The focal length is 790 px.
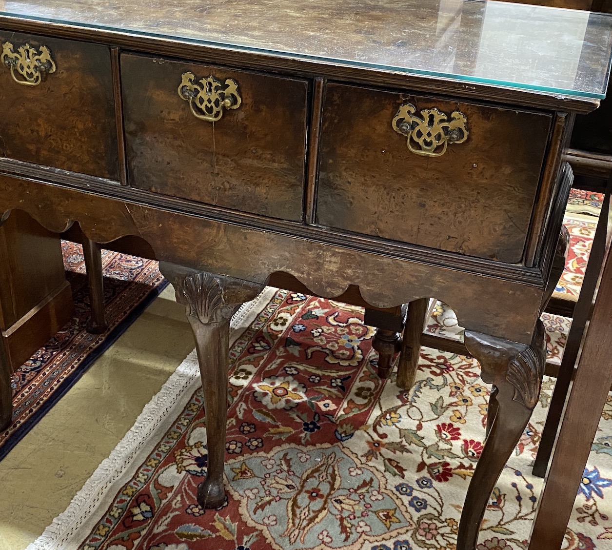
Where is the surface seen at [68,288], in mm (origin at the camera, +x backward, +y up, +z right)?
(-2278, -40, -697)

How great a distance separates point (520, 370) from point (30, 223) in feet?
4.40

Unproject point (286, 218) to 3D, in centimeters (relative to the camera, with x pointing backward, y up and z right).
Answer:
(-131, 9, -3)

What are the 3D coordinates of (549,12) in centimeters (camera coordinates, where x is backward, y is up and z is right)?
(-145, 47, 44)

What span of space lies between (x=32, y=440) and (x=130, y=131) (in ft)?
2.96

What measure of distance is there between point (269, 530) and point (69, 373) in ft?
2.53

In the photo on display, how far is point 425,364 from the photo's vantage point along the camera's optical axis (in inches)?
87.2

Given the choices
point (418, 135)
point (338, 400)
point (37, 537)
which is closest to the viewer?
point (418, 135)

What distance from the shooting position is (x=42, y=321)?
2.17 meters

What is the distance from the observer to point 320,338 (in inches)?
90.2

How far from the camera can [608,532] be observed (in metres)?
1.71

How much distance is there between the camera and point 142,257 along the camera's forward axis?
230 centimetres

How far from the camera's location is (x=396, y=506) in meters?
1.73

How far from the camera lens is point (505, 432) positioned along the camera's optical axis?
133 centimetres

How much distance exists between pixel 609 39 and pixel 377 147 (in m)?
0.44

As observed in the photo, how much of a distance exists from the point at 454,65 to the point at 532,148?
164 millimetres

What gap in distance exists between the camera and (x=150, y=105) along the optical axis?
1.31 m

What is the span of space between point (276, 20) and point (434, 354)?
1201 mm

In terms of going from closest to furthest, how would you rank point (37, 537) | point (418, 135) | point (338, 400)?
point (418, 135) → point (37, 537) → point (338, 400)

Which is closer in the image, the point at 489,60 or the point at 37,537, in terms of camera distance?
the point at 489,60

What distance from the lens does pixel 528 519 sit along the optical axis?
1.73 metres

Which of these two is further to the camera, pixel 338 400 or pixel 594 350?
pixel 338 400

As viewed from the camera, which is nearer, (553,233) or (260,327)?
(553,233)
